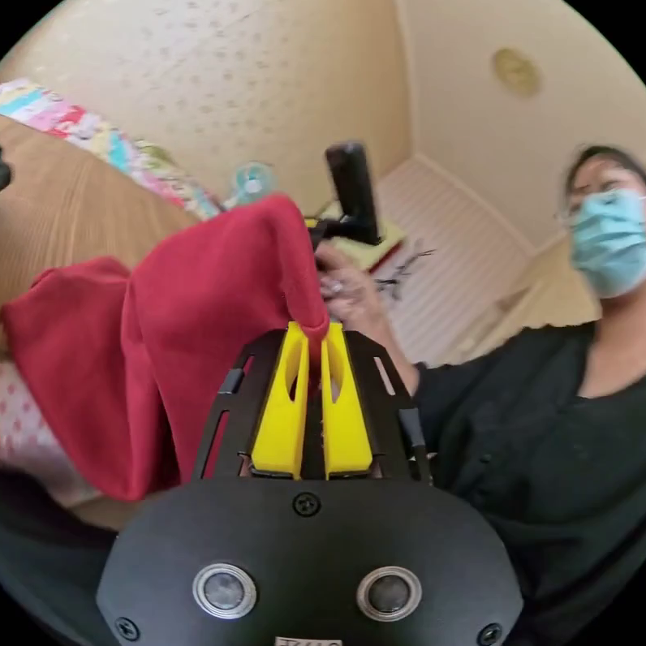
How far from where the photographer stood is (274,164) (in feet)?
5.97

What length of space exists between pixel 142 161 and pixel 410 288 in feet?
9.38

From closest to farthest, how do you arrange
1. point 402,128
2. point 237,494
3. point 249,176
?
point 237,494
point 249,176
point 402,128

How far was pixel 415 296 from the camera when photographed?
2714 millimetres

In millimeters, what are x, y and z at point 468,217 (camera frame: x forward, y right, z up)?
(2573, 1997, 1447)

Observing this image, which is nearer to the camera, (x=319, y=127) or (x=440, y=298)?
(x=319, y=127)

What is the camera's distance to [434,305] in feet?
8.73

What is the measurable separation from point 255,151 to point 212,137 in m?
0.42

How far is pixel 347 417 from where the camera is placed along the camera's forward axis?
0.243 feet

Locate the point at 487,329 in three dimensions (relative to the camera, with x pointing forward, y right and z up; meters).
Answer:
(2.435, 2.055, -0.069)

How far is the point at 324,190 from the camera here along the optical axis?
2.50 m

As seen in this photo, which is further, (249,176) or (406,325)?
(406,325)

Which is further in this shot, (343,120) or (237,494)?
(343,120)

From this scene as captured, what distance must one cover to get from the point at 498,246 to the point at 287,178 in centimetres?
277.4

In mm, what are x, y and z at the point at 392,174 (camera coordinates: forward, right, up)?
(2864, 1027, 2179)

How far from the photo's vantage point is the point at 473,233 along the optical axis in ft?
8.36

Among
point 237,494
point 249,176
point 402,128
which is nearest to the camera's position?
point 237,494

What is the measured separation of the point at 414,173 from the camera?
2791 millimetres

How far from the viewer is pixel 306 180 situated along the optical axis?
2.22 m

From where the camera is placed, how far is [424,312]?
2685 mm

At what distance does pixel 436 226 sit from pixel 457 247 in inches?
15.50

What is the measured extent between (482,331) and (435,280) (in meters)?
0.88

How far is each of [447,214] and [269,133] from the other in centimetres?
241.8
